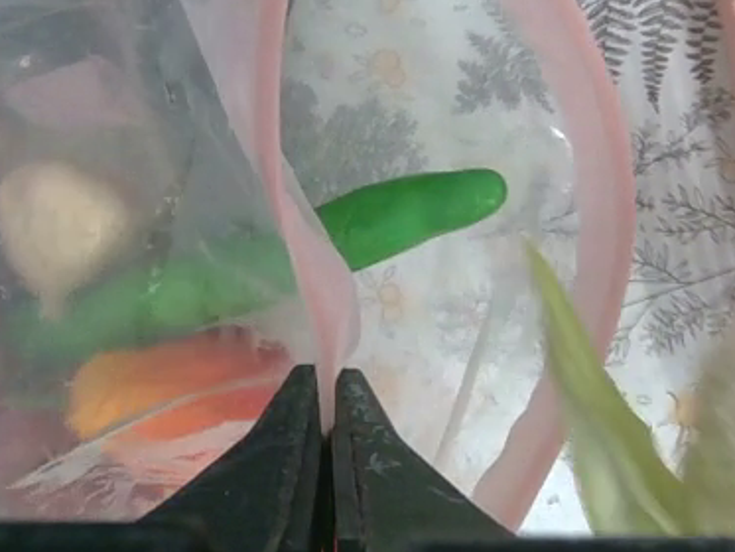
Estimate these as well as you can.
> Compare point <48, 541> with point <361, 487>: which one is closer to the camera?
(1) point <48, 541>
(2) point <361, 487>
1
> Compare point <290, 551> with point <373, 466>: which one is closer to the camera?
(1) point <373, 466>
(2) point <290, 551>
2
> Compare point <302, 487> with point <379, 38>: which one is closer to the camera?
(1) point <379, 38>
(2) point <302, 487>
2
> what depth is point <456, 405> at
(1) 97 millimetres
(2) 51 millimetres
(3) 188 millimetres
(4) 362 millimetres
4
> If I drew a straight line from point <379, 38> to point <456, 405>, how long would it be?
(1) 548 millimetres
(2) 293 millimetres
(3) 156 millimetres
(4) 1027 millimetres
3
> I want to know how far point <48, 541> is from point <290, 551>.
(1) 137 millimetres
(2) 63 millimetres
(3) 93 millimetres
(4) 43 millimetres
4
